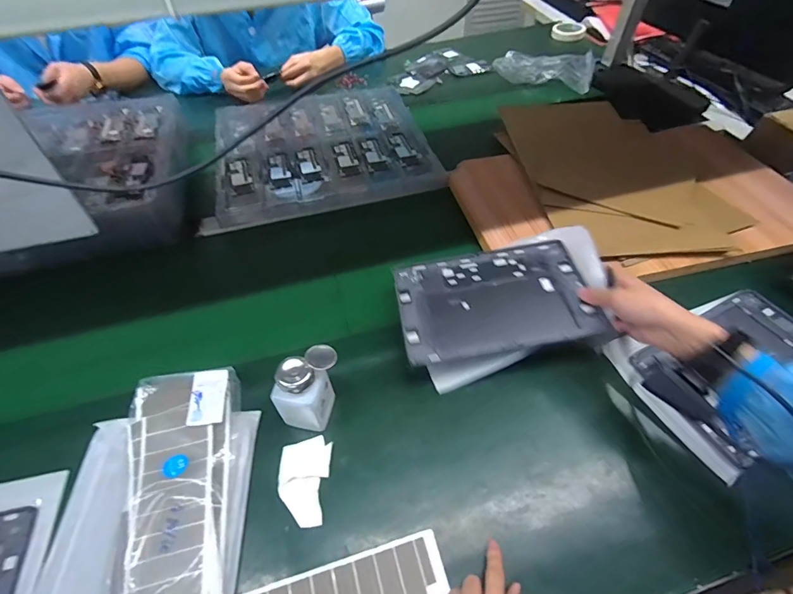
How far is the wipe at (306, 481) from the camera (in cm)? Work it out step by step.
Endpoints: (315, 436), (304, 528)
Actual span ≈ 10.6 cm
Span in the image = √((315 − 304)² + (528 − 436)²) = 93 px
Focal length ≈ 410 px
Depth = focal length × actual span / span in the image = 410 × 10.6 / 93 = 46.7 cm
